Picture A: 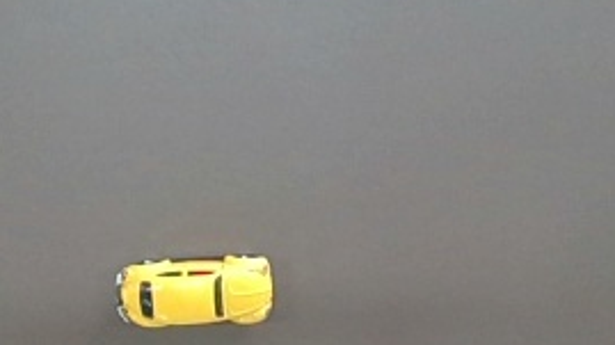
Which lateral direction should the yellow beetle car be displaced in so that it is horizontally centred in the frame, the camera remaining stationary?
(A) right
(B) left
(A)
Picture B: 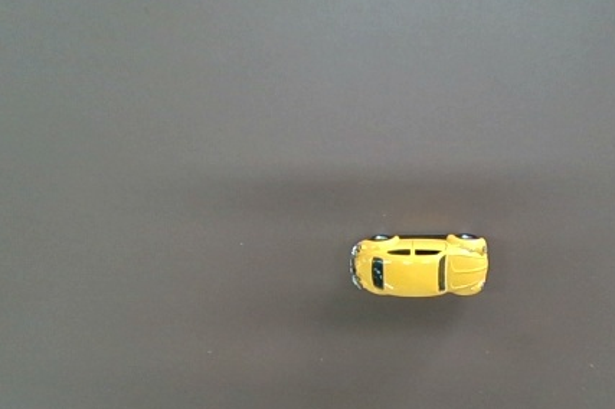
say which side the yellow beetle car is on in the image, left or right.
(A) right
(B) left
(A)
